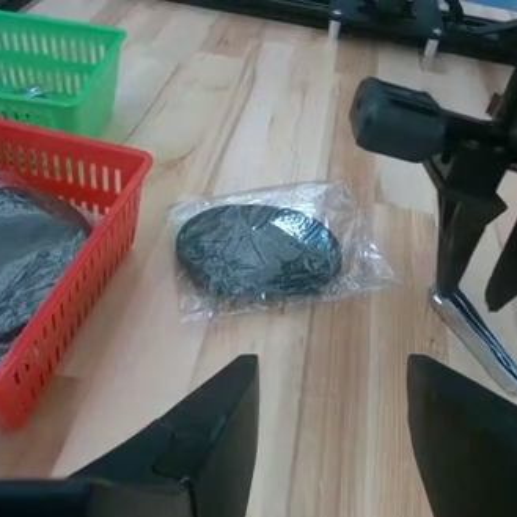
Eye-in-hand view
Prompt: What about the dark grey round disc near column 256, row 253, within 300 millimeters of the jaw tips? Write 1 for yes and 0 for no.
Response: 1

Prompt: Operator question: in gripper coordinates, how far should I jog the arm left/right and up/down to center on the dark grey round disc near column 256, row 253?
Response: left: 33 millimeters, then down: 28 millimeters

